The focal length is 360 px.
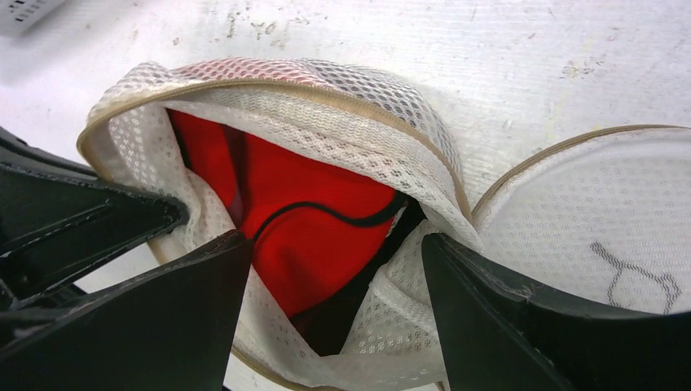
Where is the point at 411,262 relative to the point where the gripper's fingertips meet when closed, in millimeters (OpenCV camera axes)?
(33, 11, 4)

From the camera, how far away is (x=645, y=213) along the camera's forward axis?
0.16 meters

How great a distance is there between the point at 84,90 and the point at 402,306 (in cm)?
38.4

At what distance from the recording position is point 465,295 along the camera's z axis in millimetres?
102

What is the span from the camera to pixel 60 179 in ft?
0.52

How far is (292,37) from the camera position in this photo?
256 mm

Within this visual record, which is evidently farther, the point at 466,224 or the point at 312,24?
the point at 312,24

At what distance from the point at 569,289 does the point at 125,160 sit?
228 mm

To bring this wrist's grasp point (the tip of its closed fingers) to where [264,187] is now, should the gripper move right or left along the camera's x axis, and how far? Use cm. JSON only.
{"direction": "left", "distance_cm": 3.7}

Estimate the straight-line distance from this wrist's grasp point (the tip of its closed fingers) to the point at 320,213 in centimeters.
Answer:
2.4

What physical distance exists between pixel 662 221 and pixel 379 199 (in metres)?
0.13

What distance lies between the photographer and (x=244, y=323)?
16.0 centimetres

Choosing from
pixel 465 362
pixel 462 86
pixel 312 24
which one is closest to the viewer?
pixel 465 362

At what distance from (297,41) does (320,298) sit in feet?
0.60

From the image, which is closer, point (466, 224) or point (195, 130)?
point (466, 224)

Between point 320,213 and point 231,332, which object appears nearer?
point 231,332

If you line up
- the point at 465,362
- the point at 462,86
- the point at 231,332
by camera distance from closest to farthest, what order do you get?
1. the point at 465,362
2. the point at 231,332
3. the point at 462,86

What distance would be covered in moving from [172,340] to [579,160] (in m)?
0.19

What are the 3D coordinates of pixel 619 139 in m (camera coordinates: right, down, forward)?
(0.134, -0.027, 0.169)

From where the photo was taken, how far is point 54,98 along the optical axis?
14.71 inches

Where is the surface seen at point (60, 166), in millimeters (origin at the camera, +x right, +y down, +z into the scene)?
(-135, -14, 167)

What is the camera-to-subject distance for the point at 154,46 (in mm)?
317

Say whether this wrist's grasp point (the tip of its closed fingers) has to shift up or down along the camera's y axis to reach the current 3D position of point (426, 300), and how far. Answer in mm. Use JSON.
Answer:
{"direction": "down", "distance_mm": 27}

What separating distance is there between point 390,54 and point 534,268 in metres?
0.15

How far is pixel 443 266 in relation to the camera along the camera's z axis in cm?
12.0

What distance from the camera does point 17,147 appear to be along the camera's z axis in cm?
16.2

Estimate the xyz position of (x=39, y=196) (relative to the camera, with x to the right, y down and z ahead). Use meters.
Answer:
(-0.135, 0.001, 0.156)
